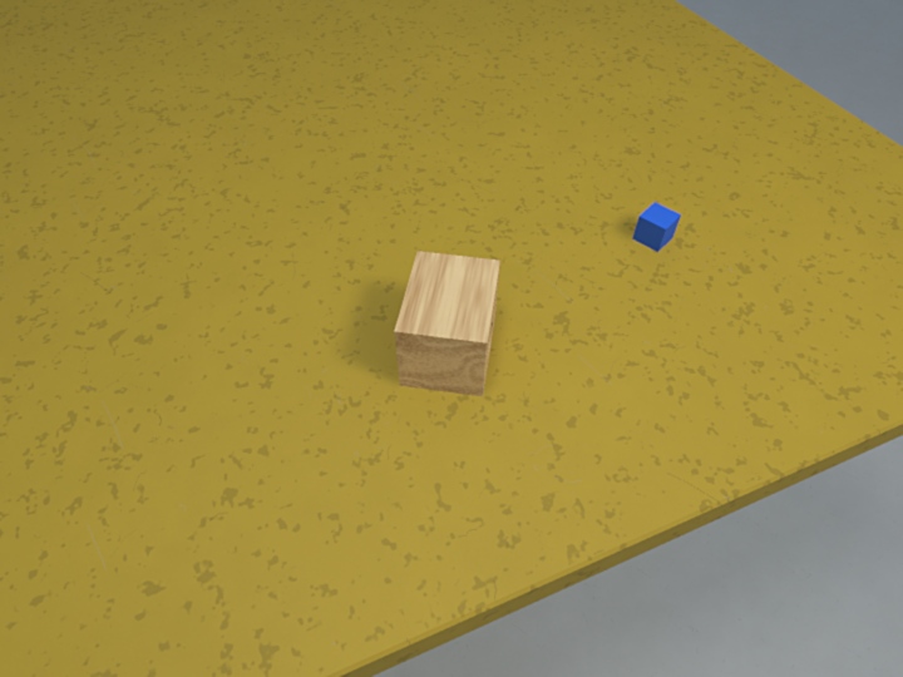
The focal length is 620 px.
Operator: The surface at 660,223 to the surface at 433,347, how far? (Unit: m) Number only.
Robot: 0.211
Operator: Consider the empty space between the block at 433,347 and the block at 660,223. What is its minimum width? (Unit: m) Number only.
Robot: 0.136
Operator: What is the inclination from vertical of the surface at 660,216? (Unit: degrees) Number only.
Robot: 90
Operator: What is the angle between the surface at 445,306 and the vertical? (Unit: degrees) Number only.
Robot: 90
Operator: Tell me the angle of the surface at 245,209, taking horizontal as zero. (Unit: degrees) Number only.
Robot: 0
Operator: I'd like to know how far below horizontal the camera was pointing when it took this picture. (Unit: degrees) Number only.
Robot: 50
